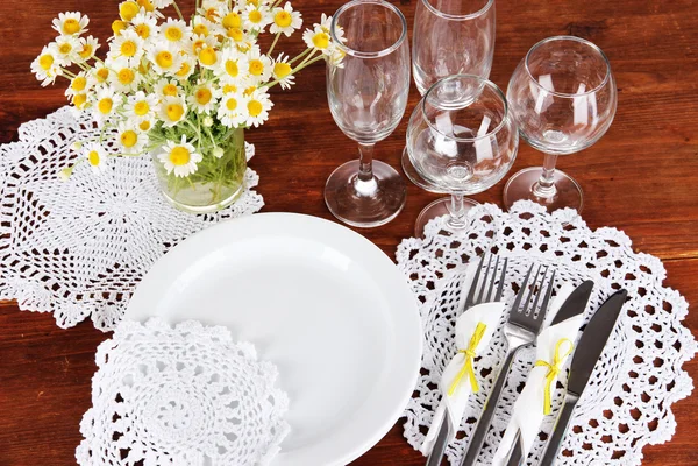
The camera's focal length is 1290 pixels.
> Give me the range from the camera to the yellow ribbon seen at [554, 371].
87.6 cm
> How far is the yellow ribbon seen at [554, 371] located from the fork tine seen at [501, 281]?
8.1 cm
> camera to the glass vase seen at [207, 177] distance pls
96.2 cm
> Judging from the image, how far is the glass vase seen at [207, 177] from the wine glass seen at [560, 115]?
26.4 cm
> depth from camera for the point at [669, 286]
94.7 cm
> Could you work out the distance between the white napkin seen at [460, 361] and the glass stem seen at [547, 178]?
18.6 cm
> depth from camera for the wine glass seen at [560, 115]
92.6 cm
